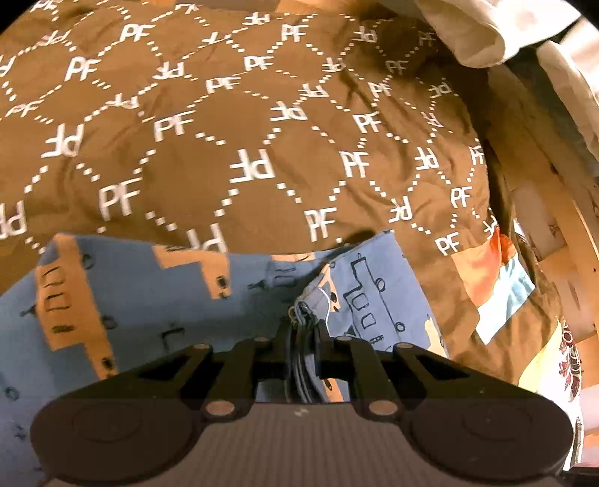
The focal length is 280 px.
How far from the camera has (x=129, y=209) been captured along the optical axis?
165 mm

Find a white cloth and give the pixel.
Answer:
(486, 29)

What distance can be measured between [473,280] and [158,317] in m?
0.314

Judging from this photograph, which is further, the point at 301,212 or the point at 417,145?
the point at 417,145

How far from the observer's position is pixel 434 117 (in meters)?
0.295

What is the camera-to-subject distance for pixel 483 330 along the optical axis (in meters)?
0.260

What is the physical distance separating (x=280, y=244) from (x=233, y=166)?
6.9cm

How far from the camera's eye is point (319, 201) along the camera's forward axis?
23.0cm

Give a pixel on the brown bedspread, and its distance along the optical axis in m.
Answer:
[261, 131], 0.211 m

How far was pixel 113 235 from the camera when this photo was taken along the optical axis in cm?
16.1

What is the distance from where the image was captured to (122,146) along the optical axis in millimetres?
173

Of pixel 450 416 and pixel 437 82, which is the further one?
pixel 437 82

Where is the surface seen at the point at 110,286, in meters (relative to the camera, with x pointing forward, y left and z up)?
(0.140, 0.117, -0.016)

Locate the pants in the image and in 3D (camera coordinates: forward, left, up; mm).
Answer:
[149, 299], at (151, 93, -25)

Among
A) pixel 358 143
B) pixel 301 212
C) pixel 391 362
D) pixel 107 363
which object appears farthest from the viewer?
pixel 358 143

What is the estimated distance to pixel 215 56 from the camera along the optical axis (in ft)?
0.781

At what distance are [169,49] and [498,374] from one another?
0.512 meters

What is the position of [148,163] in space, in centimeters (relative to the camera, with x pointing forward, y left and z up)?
(17.5, 11.4, 7.2)

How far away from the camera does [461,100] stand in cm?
28.5

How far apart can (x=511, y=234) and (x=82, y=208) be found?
1.629 ft
